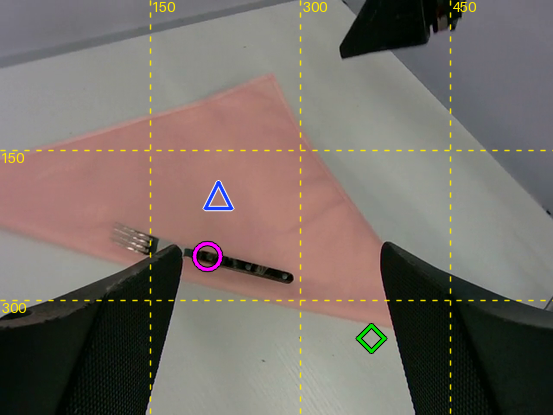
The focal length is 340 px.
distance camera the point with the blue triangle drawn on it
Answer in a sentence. The camera is separated from the point with the blue triangle drawn on it by 442 millimeters.
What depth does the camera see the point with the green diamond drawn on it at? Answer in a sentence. In this image, the depth of the point with the green diamond drawn on it is roughly 414 millimeters.
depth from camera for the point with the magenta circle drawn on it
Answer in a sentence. Measured from the camera, the point with the magenta circle drawn on it is 396 millimeters away.
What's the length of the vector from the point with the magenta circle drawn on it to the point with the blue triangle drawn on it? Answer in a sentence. distance from the point with the magenta circle drawn on it to the point with the blue triangle drawn on it is roughly 86 millimeters
